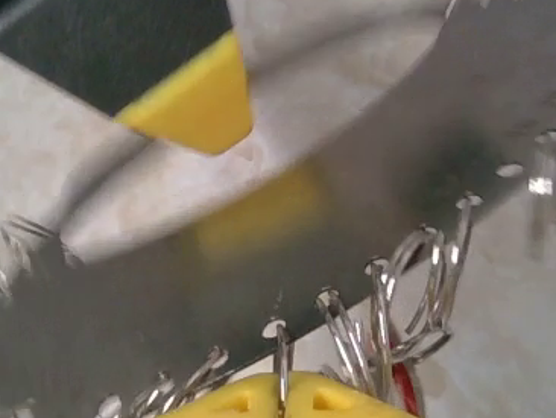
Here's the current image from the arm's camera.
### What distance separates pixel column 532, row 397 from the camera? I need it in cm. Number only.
27.8

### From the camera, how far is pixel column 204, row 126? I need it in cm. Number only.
15.2

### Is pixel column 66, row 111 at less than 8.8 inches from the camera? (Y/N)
N.

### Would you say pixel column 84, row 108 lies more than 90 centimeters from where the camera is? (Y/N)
N.

